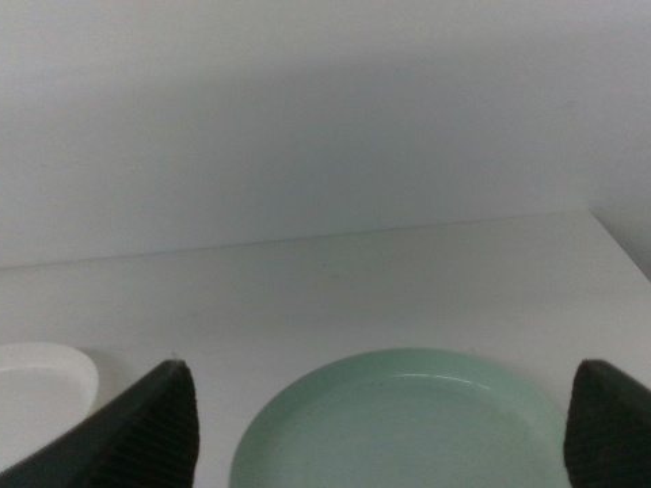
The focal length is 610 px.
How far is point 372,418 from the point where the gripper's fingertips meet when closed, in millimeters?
276

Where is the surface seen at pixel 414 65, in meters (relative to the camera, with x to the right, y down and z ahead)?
(0.084, -0.169, 0.581)

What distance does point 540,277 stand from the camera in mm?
524

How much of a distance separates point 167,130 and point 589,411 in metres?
0.570

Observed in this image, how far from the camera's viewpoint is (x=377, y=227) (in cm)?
65.6

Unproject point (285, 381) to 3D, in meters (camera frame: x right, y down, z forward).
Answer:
(-0.028, 0.097, 0.433)

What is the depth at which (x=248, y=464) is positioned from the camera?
350mm

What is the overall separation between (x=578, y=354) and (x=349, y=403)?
16.2 cm

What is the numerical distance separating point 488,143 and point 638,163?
15.2 cm

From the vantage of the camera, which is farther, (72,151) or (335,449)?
(72,151)

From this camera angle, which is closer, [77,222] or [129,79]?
[129,79]

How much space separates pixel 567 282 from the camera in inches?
20.12

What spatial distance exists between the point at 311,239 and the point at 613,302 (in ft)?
1.014

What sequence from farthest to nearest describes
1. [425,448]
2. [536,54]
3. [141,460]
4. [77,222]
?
1. [77,222]
2. [536,54]
3. [425,448]
4. [141,460]

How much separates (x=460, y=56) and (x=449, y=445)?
372 millimetres

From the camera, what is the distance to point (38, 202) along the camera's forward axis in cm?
66.0

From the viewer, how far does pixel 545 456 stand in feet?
1.100

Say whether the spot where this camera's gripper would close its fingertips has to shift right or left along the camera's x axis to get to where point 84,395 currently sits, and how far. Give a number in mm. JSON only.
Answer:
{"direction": "left", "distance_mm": 182}

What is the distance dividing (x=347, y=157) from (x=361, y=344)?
23.0cm

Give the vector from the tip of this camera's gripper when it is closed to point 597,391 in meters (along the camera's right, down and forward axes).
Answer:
(0.036, -0.007, -0.014)

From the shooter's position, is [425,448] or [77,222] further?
[77,222]

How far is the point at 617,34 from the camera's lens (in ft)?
1.838

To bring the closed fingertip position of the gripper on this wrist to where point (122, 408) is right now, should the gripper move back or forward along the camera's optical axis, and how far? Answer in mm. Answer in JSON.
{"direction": "back", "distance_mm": 23}

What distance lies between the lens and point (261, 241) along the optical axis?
66.9 centimetres

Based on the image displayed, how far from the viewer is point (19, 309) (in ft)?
1.955

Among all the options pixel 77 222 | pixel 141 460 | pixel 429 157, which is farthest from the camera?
pixel 77 222

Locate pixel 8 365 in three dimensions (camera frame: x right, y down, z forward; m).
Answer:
(-0.251, 0.096, 0.494)
